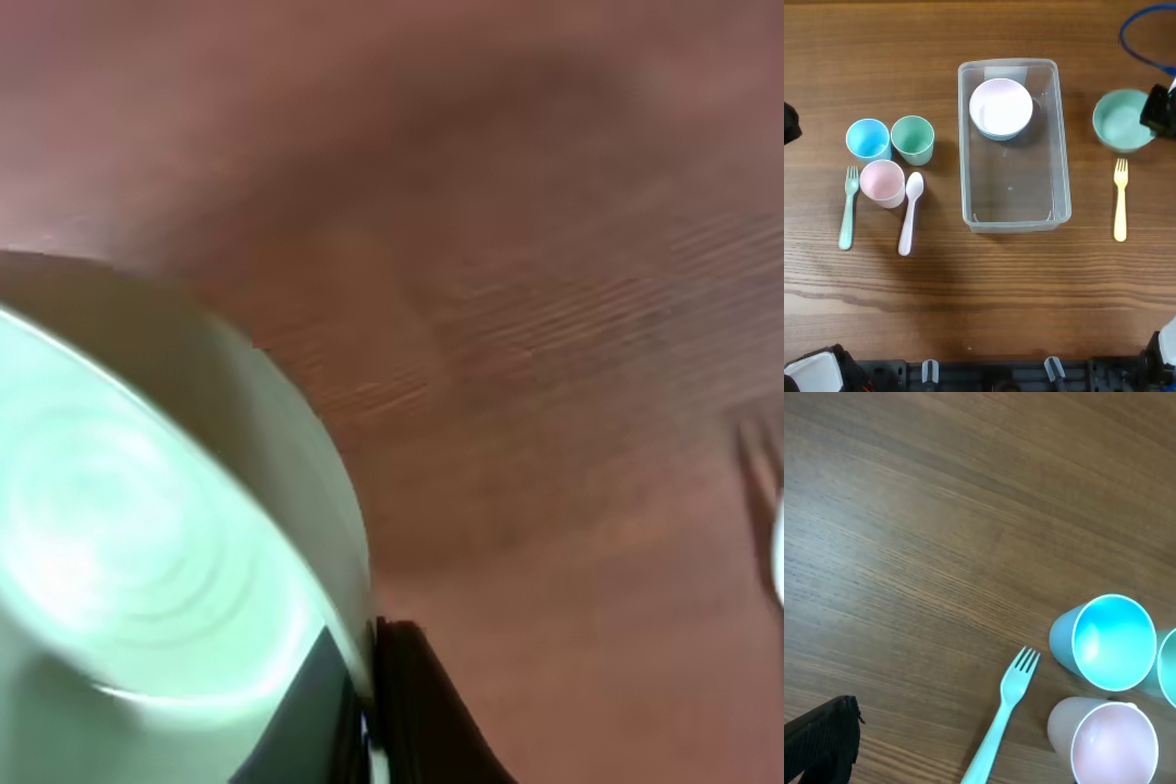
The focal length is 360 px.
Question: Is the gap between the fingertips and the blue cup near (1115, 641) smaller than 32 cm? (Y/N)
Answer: Y

